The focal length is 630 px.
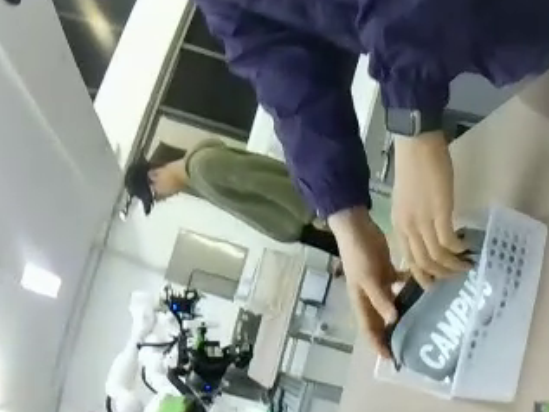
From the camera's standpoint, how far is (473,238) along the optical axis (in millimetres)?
642

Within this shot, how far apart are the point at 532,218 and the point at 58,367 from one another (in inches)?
218.84

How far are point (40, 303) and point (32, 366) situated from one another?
1.811 ft

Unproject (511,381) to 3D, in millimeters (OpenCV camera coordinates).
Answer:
(239, 179, 585)

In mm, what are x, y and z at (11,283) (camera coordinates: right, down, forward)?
(-1803, 514, 4000)

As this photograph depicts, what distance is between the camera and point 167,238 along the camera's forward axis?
5952mm

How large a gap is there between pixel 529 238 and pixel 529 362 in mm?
131

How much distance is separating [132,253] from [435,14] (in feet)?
18.342

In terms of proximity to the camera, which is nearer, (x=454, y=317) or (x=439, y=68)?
(x=439, y=68)

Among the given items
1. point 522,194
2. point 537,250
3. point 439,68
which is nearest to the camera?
point 439,68

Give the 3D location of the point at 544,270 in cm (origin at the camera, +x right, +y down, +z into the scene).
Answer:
(27.8, 6.7, 60.2)

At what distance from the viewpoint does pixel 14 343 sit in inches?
170.33

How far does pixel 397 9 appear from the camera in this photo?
54.5cm

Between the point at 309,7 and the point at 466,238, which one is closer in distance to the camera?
the point at 466,238

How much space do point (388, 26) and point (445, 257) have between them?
0.782 ft

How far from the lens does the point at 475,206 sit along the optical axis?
0.857m

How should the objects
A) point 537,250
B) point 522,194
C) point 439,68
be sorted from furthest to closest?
point 522,194 → point 537,250 → point 439,68

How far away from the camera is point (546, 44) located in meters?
0.727

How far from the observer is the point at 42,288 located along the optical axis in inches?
183.72

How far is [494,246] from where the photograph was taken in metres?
0.607

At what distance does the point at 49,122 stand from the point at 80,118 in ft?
2.006

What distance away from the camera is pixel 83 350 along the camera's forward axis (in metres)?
5.612
